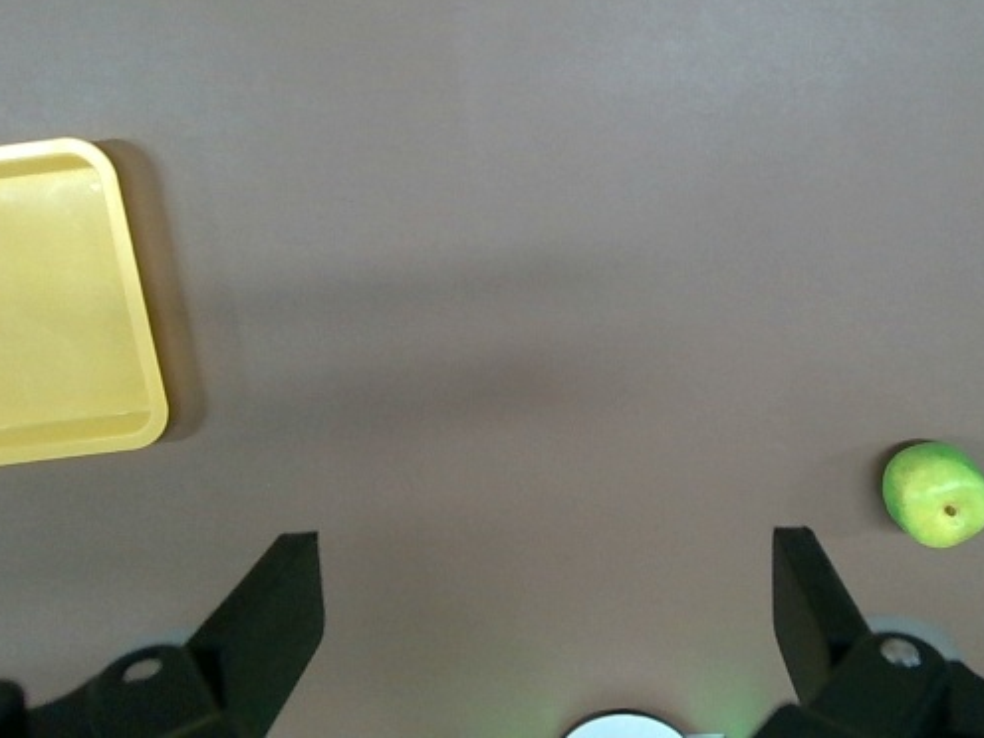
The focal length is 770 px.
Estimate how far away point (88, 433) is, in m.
0.664
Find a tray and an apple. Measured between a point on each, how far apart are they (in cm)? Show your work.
Tray: pixel (48, 302), depth ≈ 66.0 cm
Apple: pixel (937, 496), depth ≈ 60.1 cm
Difference in the image plane ≈ 75.9 cm
Depth difference = 66.0 − 60.1 = 5.9 cm
Distance = √(difference in the image plane² + depth difference²) = √(75.9² + 5.9²) = 76.1 cm
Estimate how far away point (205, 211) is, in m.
0.645
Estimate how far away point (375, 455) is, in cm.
67.9
